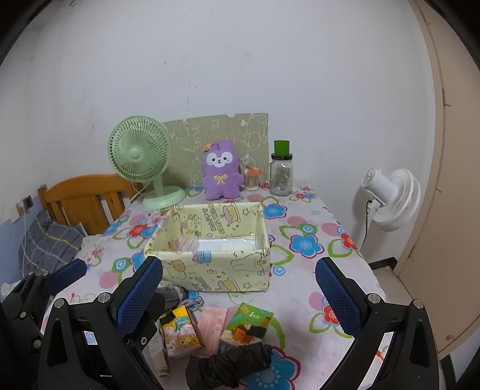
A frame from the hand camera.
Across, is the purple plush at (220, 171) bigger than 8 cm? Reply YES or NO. YES.
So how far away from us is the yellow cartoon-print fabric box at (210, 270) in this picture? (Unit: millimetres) Approximately 266 mm.
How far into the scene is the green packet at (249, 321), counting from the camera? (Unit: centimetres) Approximately 22.3 cm.
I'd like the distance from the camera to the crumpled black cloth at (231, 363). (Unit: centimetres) Approximately 15.7 cm.
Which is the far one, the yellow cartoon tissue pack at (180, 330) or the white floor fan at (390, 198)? The white floor fan.
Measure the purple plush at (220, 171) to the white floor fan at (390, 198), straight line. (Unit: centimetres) Approximately 68.6 cm.
